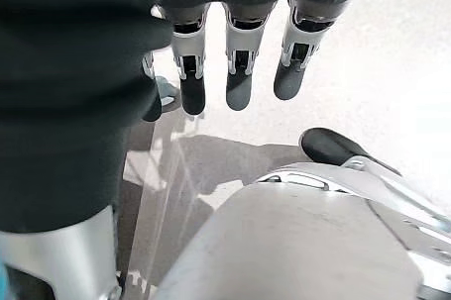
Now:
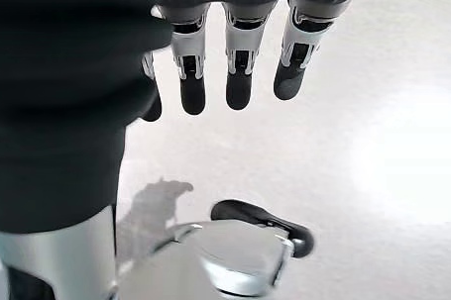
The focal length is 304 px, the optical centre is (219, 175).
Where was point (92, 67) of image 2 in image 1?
on the gripper
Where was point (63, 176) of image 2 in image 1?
on the gripper
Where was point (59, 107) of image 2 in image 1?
on the gripper
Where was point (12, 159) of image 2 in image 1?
on the gripper
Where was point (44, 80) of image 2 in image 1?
on the gripper
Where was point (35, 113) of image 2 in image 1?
on the gripper
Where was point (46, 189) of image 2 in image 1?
on the gripper
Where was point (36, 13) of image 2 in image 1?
on the gripper
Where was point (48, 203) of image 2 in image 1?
on the gripper
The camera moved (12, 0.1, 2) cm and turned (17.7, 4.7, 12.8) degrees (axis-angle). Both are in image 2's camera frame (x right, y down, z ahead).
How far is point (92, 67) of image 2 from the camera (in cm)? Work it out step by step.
Same point in image 1: it moves with the camera, so can't triangulate
Depth by eye ~ 5.1 cm
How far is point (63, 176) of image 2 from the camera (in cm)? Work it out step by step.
Same point in image 1: it moves with the camera, so can't triangulate
Depth by eye ~ 5.8 cm
